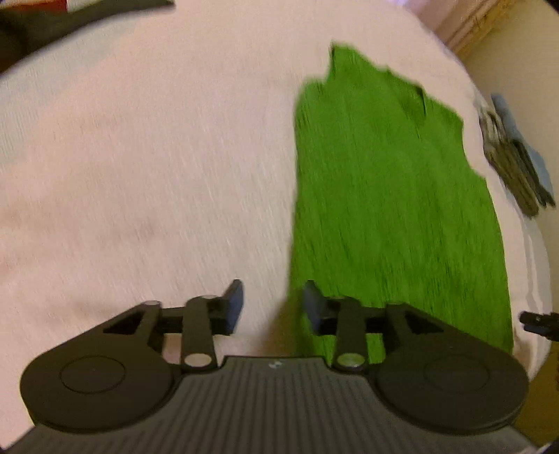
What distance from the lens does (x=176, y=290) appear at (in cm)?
16.6

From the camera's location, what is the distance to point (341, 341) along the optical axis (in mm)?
73

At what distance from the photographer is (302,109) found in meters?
0.277

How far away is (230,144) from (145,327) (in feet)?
0.615

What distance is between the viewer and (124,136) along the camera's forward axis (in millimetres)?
192

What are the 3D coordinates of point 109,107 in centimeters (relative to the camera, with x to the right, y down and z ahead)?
(-17.2, -12.2, 19.7)

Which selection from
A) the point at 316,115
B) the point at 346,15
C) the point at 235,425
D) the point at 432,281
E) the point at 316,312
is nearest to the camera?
the point at 235,425

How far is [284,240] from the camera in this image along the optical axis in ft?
0.681

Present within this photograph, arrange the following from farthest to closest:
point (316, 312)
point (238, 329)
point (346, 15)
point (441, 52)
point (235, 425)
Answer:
point (441, 52) → point (346, 15) → point (238, 329) → point (316, 312) → point (235, 425)

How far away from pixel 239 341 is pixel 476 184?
1.538ft

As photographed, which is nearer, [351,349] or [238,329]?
[351,349]

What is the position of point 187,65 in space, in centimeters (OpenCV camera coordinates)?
(-11.1, -19.4, 25.1)

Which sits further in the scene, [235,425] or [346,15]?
[346,15]

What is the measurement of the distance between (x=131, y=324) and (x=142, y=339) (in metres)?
0.018

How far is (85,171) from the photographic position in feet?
0.553

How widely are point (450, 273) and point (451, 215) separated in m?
0.084

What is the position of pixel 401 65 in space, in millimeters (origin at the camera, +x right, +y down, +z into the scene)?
(289, -385, 473)

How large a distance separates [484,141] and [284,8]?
60.7 centimetres

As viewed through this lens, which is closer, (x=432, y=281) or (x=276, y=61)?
(x=432, y=281)

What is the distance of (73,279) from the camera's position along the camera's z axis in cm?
14.0

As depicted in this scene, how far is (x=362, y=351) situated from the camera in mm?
66

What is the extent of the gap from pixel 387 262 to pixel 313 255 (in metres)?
0.074

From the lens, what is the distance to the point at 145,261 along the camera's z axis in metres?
0.165
